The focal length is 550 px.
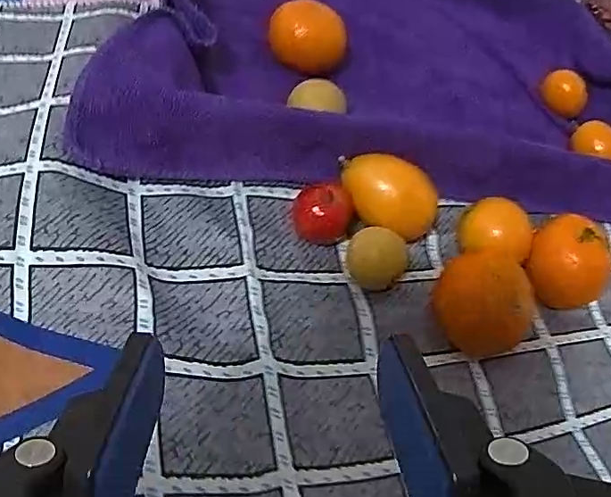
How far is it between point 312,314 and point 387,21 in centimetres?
22.2

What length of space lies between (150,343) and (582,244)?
189 millimetres

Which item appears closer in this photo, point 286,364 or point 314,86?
point 286,364

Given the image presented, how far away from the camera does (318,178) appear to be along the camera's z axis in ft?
0.75

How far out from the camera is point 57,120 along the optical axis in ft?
0.67

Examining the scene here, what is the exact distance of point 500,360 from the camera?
21.2 centimetres

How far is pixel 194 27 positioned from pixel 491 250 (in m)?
0.16

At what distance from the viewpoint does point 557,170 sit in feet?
0.83

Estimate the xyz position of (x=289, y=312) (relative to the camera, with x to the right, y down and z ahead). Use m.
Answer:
(-0.006, 0.023, 0.198)

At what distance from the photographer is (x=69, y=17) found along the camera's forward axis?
0.26 metres

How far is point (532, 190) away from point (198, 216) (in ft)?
0.54

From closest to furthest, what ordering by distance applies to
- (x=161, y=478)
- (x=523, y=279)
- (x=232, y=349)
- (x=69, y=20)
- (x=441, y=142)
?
(x=161, y=478), (x=232, y=349), (x=523, y=279), (x=441, y=142), (x=69, y=20)

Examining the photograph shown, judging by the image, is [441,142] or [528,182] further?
[528,182]

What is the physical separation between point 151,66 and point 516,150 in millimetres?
165

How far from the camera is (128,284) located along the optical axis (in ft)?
0.58

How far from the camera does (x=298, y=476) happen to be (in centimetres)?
15.9

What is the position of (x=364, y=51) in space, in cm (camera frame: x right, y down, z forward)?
(3.5, -11.3, 30.3)

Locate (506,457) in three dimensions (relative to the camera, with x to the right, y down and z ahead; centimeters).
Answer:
(3.2, 3.3, 7.8)

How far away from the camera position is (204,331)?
0.18 metres

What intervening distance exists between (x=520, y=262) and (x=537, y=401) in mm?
60

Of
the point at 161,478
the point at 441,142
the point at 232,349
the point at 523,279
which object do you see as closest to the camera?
the point at 161,478

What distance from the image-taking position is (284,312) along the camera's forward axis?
0.20 m
